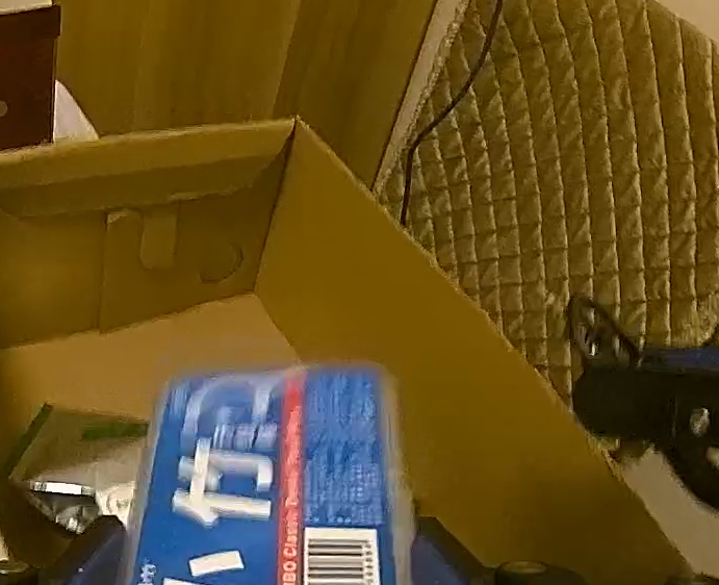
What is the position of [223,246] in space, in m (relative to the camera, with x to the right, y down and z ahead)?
(-0.079, -0.028, 0.449)

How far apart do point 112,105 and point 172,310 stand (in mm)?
342

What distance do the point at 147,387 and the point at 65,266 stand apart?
0.08 metres

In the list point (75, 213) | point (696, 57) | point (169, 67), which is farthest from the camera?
point (169, 67)

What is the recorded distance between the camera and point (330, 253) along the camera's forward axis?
41.8 centimetres

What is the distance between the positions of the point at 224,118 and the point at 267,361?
1.403 feet

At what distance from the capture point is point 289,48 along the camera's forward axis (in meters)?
0.81

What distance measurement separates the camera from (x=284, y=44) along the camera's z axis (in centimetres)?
79.4

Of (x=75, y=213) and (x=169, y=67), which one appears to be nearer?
(x=75, y=213)

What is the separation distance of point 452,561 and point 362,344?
11.59 inches

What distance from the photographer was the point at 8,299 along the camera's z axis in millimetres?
384

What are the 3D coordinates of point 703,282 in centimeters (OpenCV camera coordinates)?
(29.8, -1.2, 62.4)

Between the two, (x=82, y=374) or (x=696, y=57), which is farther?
(x=696, y=57)

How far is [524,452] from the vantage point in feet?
1.06

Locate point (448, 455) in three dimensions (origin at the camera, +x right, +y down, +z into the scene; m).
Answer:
(0.044, 0.078, 0.368)

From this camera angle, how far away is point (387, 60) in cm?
90.2

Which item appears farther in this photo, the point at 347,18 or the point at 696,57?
the point at 347,18

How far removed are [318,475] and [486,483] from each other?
22.4 centimetres

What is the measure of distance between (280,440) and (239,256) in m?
0.33

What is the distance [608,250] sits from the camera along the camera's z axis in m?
0.70

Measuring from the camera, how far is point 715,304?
0.62 metres

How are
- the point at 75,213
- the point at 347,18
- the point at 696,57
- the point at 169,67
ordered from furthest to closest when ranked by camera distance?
the point at 347,18 → the point at 169,67 → the point at 696,57 → the point at 75,213

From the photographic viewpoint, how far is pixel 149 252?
41.5cm
